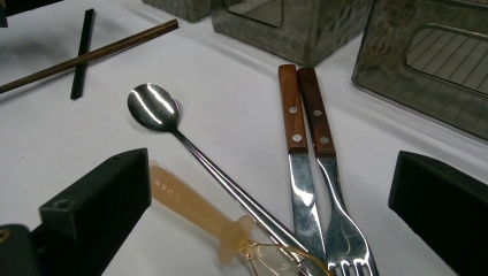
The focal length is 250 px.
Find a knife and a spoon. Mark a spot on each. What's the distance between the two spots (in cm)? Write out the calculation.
Knife: pixel (307, 227), depth ~ 13.4 cm
Spoon: pixel (153, 106), depth ~ 20.1 cm
Gap across the image ~ 13.0 cm
Depth gap = 20.1 - 13.4 = 6.7 cm
Total distance = sqrt(gap across the image**2 + depth gap**2) = sqrt(13.0**2 + 6.7**2) = 14.6 cm
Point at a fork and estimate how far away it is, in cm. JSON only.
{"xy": [350, 261], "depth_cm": 12.2}
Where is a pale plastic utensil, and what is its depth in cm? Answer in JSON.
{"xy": [275, 260], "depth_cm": 12.2}
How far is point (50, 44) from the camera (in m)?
0.339
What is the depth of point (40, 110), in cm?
23.8
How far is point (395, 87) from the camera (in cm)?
18.8
